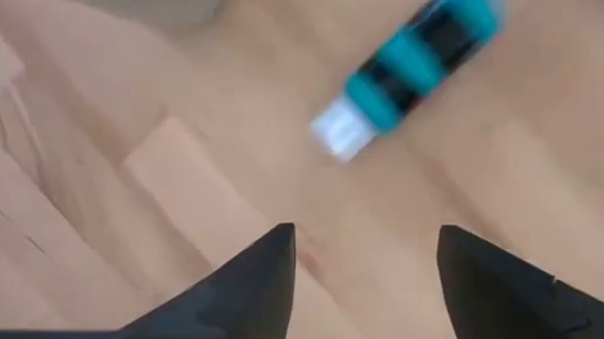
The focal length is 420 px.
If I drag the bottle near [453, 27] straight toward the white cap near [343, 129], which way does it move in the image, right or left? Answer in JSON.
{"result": "left"}
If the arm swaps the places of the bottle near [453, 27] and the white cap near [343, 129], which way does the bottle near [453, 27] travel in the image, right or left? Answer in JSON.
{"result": "left"}
